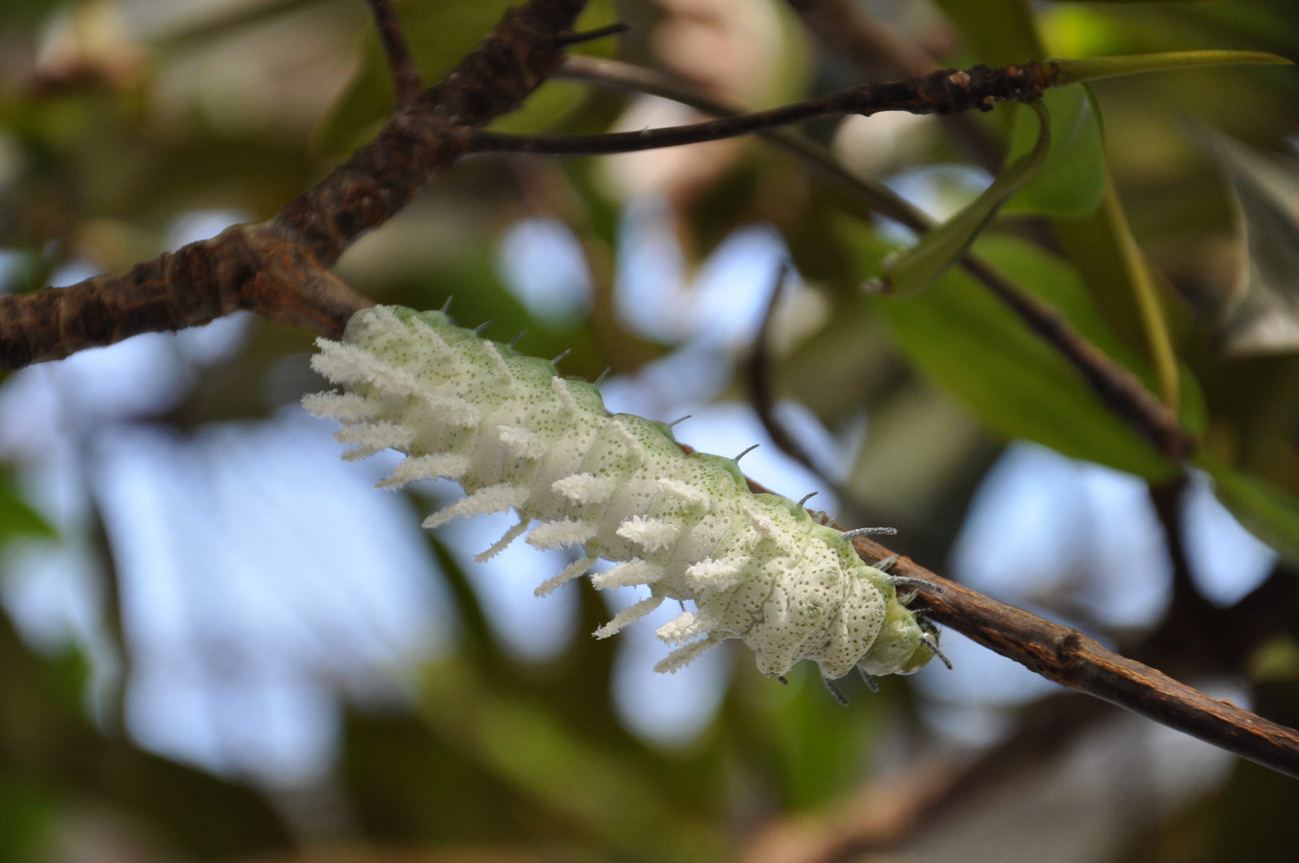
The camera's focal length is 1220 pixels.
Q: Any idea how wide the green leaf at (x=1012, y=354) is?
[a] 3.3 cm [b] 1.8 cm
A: a
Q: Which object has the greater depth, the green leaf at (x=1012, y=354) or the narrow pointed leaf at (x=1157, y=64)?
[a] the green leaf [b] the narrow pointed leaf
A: a
